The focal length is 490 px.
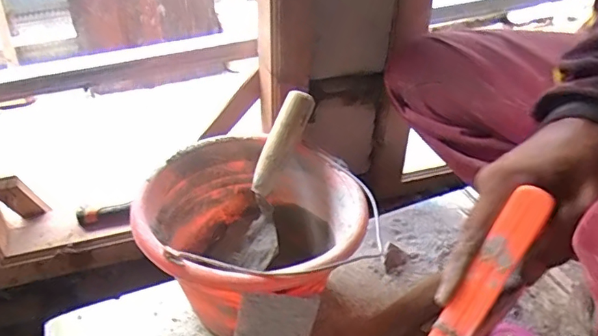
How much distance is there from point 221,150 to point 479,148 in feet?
1.013

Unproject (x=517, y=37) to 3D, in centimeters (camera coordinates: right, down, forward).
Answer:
(23.9, -14.2, 55.6)

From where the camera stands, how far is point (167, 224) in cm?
57.6

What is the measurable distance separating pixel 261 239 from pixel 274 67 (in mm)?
228

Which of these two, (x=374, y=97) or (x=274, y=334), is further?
(x=374, y=97)

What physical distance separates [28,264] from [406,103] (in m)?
0.581

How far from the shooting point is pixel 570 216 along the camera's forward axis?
1.028ft

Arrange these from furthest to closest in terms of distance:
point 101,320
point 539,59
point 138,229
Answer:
point 101,320 > point 539,59 > point 138,229

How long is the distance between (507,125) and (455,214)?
235 mm

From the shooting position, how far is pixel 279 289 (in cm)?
44.0

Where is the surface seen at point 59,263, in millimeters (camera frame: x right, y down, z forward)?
(-358, 143, 719)

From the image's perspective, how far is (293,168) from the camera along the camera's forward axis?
610mm

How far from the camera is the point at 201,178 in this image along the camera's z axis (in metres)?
0.625

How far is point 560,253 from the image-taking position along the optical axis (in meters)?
0.316

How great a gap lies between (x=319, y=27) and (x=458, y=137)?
0.762 ft

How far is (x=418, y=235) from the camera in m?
0.710

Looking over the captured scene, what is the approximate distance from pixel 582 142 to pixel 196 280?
323 mm

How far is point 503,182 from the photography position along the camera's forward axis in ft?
1.061

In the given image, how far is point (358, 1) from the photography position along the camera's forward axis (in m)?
0.672

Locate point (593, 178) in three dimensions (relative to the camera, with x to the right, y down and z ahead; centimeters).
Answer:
(17.9, 0.7, 31.1)

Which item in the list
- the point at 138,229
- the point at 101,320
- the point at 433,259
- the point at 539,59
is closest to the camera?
the point at 138,229

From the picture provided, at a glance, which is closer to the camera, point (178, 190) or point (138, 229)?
point (138, 229)

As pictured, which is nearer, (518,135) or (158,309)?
(518,135)
